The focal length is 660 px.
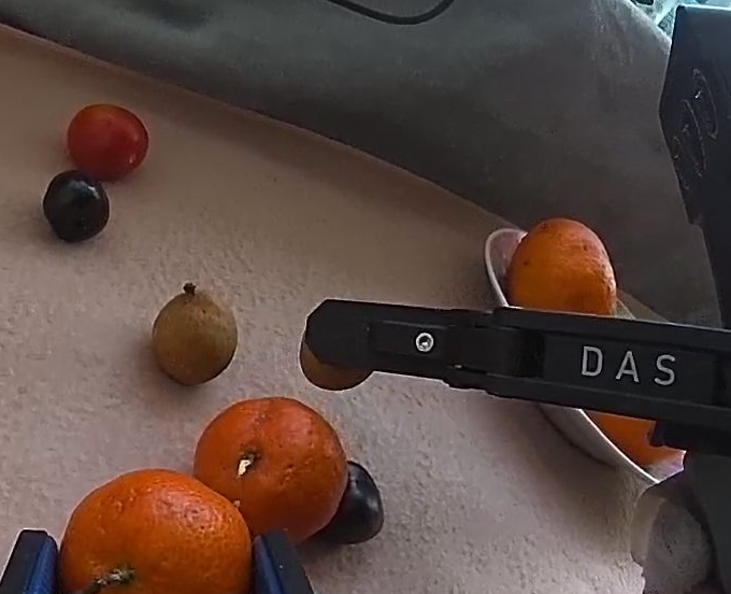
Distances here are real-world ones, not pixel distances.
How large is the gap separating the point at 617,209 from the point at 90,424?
40.3 cm

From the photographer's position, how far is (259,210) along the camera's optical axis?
11.64 inches

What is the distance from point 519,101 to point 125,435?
292mm

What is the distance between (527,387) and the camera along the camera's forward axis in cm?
13.6

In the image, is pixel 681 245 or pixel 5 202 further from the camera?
pixel 681 245

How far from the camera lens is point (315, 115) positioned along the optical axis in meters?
0.346

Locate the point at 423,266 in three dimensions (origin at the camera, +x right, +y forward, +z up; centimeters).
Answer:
(3.1, 34.9, 1.6)

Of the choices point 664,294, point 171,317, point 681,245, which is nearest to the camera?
point 171,317

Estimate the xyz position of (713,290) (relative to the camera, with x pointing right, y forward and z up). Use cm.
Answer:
(32.7, 55.3, 1.6)

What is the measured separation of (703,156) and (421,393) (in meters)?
0.147

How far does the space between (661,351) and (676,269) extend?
45.4cm

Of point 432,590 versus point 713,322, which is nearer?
point 432,590

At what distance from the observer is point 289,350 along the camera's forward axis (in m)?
0.239

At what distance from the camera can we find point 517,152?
389mm

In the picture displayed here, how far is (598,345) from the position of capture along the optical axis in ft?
0.420

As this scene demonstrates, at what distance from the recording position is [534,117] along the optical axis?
37.5 cm

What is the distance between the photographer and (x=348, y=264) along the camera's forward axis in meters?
0.308

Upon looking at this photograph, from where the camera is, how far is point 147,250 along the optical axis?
23.2cm

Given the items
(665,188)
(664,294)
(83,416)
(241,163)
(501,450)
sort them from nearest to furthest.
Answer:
(83,416)
(501,450)
(241,163)
(665,188)
(664,294)

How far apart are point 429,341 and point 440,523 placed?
0.284ft

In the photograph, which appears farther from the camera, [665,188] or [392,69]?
[665,188]

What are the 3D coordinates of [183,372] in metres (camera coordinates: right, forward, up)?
(-0.054, 0.192, -0.023)

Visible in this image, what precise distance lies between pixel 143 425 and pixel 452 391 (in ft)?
0.483
